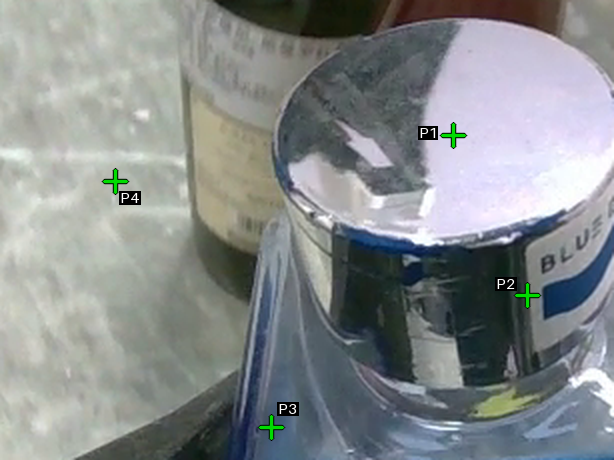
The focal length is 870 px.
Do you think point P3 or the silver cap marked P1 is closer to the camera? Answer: The silver cap marked P1
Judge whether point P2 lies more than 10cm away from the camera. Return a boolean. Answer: False
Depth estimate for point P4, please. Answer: 43.5cm
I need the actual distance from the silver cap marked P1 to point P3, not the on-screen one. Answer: 4.1cm
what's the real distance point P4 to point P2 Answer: 37.3cm
